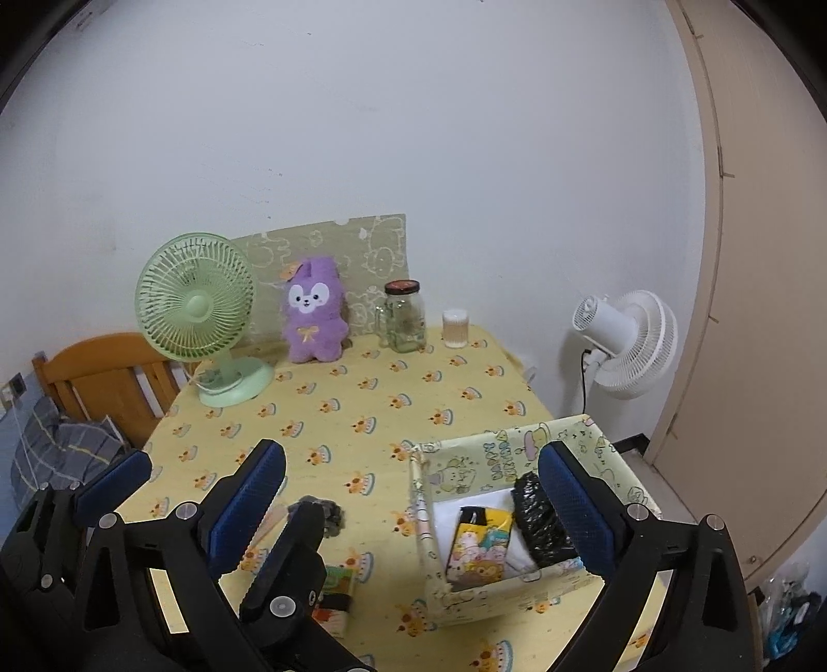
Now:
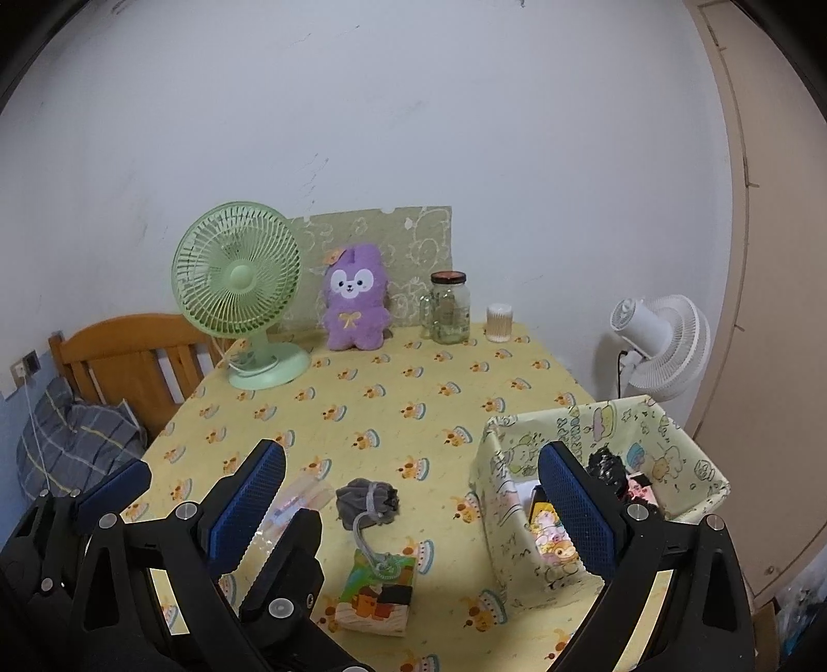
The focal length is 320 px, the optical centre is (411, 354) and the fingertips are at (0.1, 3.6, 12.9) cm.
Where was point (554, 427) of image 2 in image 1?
[482, 451]
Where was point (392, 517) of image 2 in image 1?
[336, 530]
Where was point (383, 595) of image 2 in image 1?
[323, 602]
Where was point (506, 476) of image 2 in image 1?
[419, 505]
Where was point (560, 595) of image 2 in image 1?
[468, 614]
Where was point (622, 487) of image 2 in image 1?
[547, 511]
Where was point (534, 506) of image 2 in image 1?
[459, 526]
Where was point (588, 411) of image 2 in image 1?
[517, 435]
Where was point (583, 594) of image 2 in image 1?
[504, 611]
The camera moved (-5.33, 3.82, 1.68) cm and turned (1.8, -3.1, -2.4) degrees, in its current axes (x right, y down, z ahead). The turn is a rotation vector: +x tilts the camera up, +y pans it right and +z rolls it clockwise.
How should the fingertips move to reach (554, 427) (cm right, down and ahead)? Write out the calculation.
Match in image 1: (482, 451)
Lens distortion: too large to triangulate
Depth ~ 27.0 cm
Right of the camera ~ 13.3 cm
Down from the camera ~ 6.8 cm
Offset = (right, down, depth) - fingertips = (13.3, 6.8, 27.0) - (0.1, 3.6, 12.9) = (13.2, 3.2, 14.1) cm
Would the fingertips close on that exact spot? no
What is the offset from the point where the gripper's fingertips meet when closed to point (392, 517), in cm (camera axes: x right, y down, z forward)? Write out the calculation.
Match in image 1: (336, 530)
Lens distortion: too large to triangulate
Depth ~ 27.5 cm
Right of the camera ~ -1.8 cm
Down from the camera ~ 15.4 cm
Offset = (right, down, depth) - fingertips = (-1.8, 15.4, 27.5) - (0.1, 3.6, 12.9) = (-1.9, 11.8, 14.6) cm
Would the fingertips close on that exact spot? no
